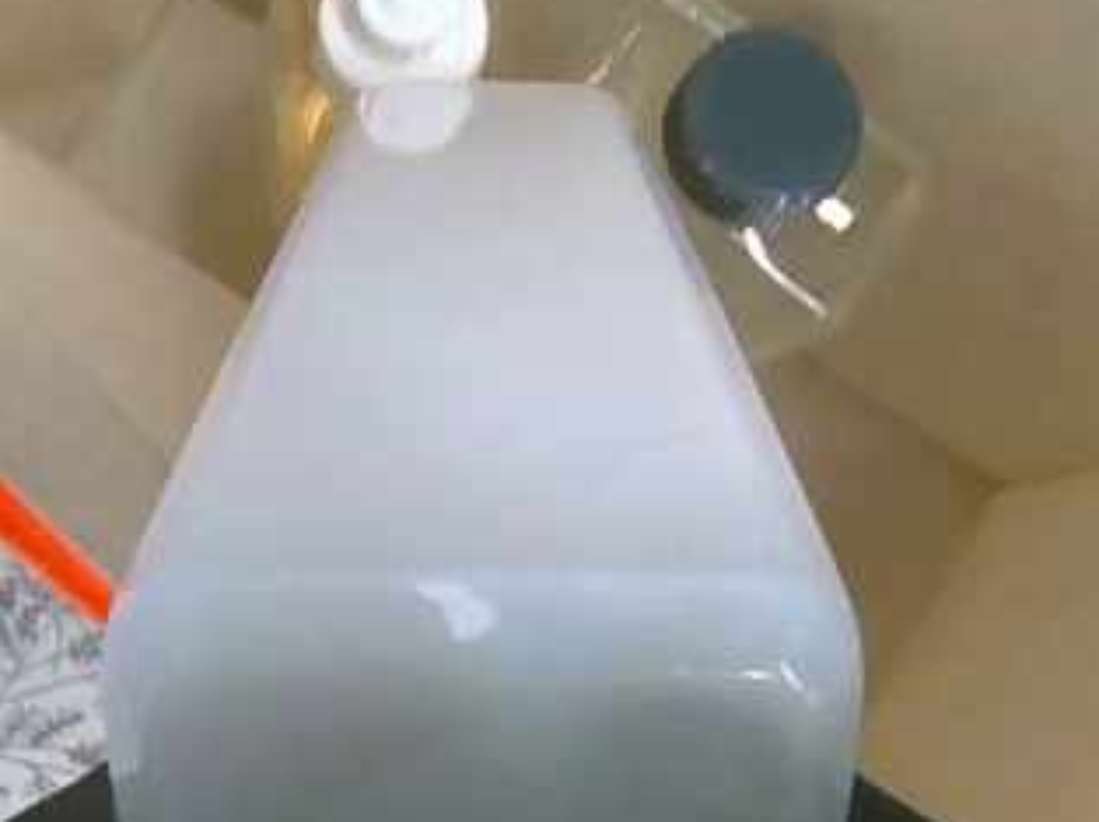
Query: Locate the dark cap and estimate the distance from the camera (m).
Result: (764, 141), 0.25 m
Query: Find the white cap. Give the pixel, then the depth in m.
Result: (376, 19), 0.23 m
